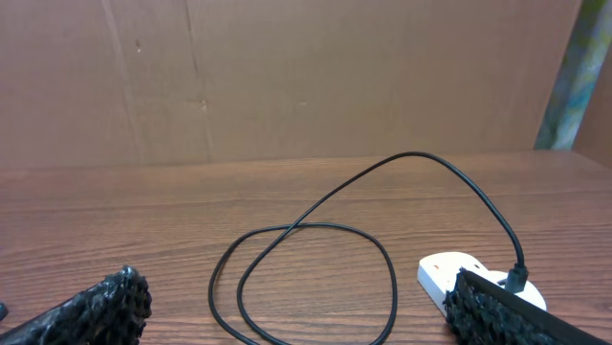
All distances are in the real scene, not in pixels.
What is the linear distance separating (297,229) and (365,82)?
0.316m

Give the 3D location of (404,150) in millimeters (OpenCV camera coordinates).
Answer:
(210, -42, 640)

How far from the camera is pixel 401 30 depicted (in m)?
0.545

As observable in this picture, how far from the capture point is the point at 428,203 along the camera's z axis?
18.77 inches

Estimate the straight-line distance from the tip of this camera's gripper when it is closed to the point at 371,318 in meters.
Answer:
0.241

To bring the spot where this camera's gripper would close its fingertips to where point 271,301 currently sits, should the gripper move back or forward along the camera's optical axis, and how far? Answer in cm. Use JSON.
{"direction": "forward", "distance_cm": 22.8}

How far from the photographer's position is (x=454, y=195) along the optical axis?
0.497 meters

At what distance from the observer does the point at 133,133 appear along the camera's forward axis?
62.0 centimetres

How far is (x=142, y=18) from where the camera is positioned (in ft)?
1.754

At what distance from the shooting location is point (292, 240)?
41.2 centimetres

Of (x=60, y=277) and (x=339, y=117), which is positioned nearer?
(x=60, y=277)

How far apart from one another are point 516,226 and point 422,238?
0.447ft

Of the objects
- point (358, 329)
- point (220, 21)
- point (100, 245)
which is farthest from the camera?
point (220, 21)

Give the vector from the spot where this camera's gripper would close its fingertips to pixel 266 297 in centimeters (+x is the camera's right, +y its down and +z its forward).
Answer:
(-3.9, 9.9, 23.3)

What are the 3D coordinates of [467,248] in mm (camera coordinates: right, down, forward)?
(204, 96, 383)

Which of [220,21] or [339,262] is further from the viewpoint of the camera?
[220,21]

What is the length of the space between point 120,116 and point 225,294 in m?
0.455

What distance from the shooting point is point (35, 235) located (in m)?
0.437

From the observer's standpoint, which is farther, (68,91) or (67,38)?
(68,91)

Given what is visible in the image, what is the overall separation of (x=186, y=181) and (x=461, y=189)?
0.479 meters

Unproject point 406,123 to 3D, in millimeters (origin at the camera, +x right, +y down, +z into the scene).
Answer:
(206, -95, 615)

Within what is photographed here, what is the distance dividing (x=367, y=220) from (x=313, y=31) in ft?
1.121

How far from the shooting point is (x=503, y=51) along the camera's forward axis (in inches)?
22.05

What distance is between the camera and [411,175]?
1.833 feet

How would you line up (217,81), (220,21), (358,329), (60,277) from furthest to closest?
(217,81), (220,21), (60,277), (358,329)

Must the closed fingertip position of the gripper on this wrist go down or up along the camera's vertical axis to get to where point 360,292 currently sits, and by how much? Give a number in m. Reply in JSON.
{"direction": "down", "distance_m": 0.094}

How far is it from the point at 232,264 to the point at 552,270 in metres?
0.367
